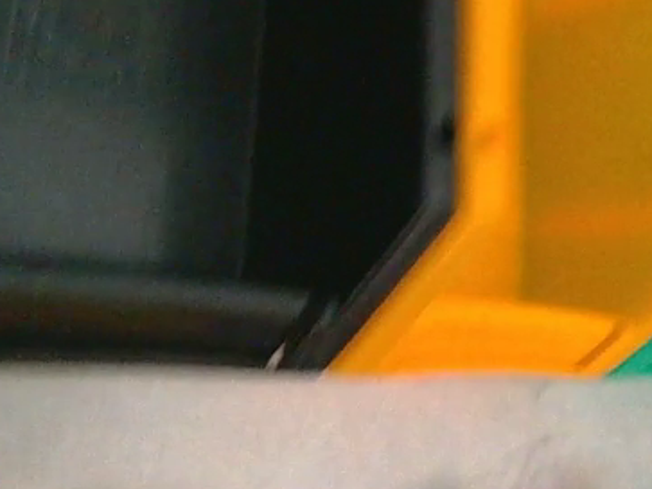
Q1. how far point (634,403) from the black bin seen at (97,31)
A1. ~0.277 m

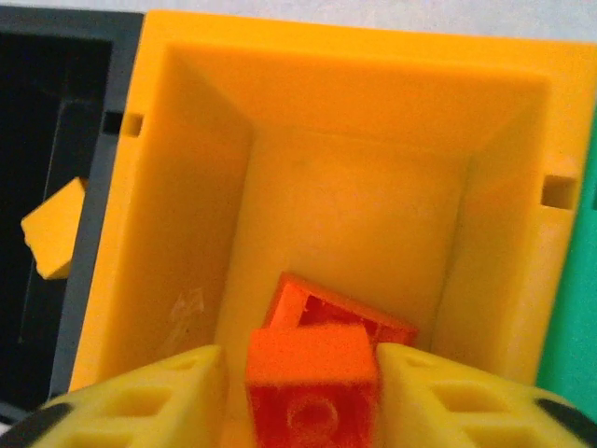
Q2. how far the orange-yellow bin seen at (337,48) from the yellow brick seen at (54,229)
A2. ~0.151 m

